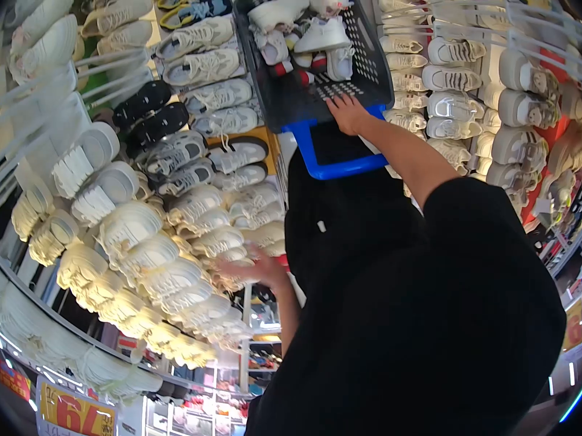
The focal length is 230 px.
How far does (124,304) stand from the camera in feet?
1.672

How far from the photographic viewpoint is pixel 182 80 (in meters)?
0.499

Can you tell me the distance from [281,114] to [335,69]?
0.299m

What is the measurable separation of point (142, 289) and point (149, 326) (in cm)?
15.5

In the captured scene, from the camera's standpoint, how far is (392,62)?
802 mm

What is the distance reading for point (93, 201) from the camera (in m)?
0.328

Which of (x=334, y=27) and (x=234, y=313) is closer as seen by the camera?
(x=334, y=27)

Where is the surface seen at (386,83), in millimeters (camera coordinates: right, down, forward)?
(279, -387, 526)

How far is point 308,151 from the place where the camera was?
0.504m

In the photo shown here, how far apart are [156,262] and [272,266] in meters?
0.297

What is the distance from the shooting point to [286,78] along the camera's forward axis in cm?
74.8

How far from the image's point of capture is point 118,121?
18.13 inches

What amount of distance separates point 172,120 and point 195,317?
63.9 cm

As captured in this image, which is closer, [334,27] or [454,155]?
[334,27]

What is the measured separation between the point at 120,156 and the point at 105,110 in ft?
0.482

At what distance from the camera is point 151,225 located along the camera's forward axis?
43.6 cm

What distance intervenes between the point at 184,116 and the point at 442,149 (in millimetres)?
872

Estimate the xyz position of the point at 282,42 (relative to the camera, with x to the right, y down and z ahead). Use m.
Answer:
(-0.029, -0.616, 0.615)

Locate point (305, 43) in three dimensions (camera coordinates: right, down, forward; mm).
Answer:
(52, -594, 601)

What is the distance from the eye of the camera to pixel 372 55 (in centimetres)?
52.8
